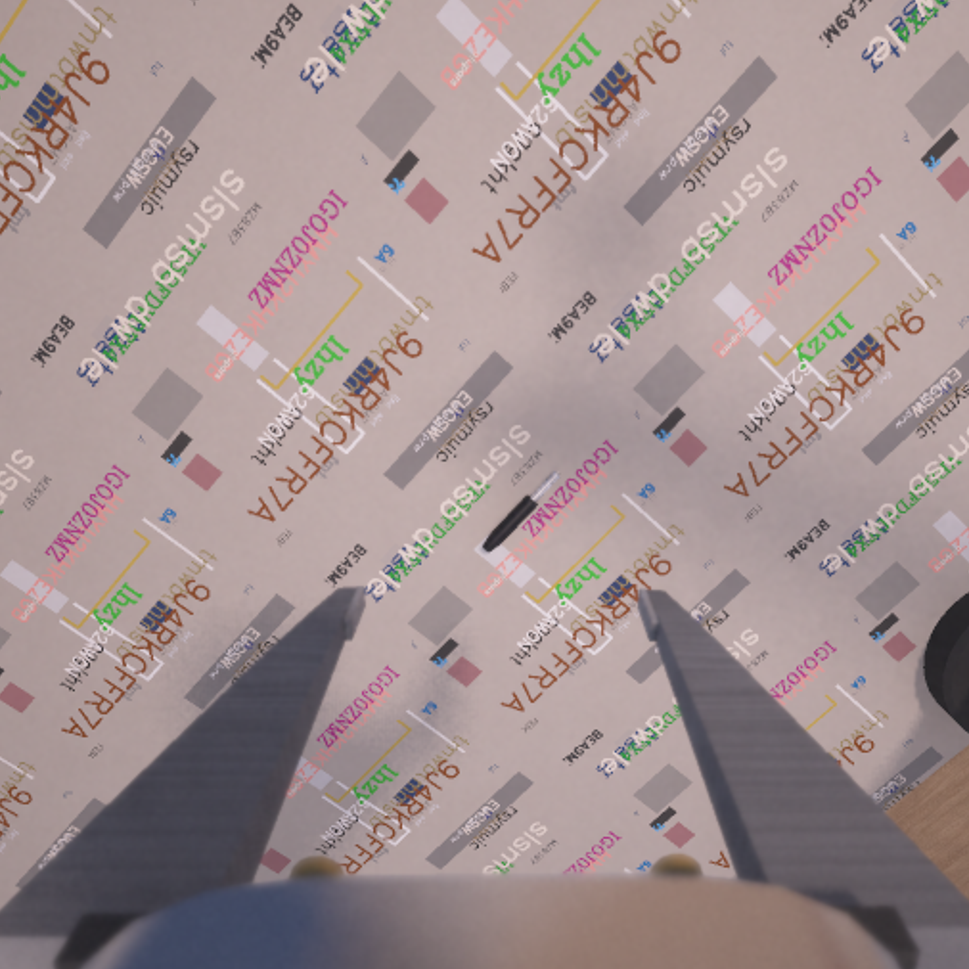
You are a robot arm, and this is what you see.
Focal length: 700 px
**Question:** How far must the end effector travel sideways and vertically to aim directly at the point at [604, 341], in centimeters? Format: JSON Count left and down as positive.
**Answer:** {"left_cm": -4.5, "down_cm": -3.1}

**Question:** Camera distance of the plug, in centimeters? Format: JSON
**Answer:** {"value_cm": 33.0}

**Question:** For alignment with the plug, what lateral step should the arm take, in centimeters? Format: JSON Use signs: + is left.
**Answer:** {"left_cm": -0.5}

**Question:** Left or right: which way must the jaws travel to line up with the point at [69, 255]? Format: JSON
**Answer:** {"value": "left"}

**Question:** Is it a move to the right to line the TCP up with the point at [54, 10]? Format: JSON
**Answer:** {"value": false}

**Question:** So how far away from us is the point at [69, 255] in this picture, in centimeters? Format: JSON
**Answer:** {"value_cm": 29.6}

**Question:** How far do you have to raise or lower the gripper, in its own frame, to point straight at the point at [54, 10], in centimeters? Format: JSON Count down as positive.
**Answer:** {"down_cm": -15.9}

